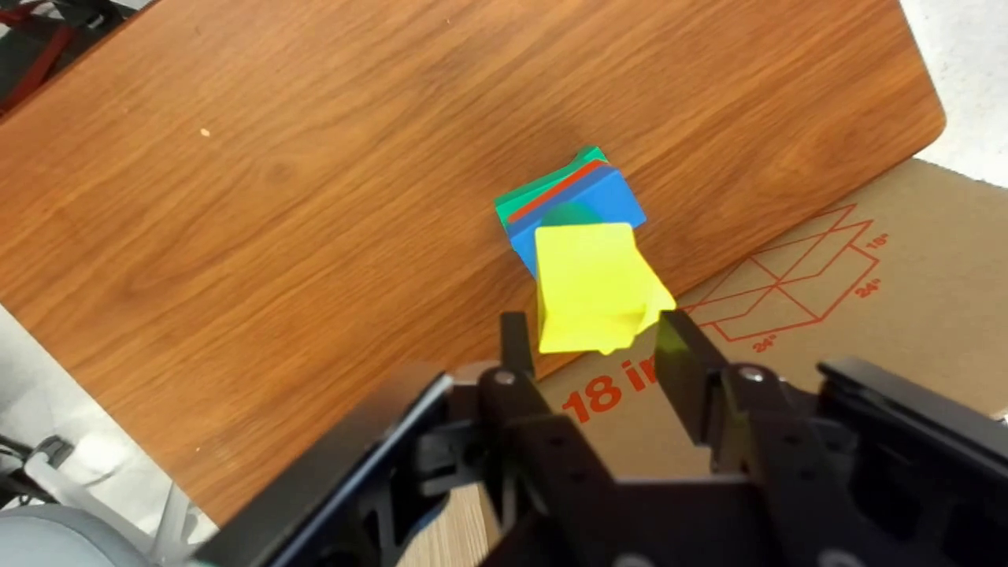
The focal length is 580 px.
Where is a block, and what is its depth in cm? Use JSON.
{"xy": [603, 294], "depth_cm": 18.1}
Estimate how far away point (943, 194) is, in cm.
36.3
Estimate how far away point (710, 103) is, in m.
0.373
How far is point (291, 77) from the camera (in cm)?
35.8
